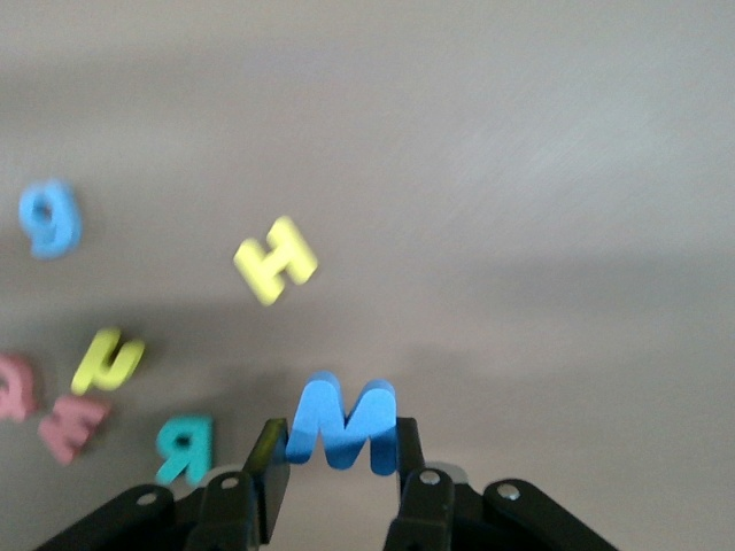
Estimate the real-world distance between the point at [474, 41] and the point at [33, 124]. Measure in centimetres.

22.9 cm.

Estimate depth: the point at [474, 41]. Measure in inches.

8.9 in.

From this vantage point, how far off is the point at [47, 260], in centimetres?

23.0 cm.

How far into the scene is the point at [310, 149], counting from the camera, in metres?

0.229 m.

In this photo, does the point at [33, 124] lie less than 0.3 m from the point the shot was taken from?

Yes.

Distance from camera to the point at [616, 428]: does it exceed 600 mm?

No.

